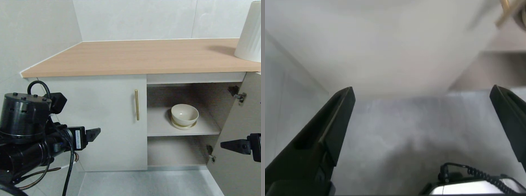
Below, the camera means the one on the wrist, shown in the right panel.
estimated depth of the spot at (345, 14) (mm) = 261
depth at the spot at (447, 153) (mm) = 721
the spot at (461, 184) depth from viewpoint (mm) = 482
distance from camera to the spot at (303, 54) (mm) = 351
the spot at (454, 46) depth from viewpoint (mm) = 355
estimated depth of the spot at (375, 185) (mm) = 684
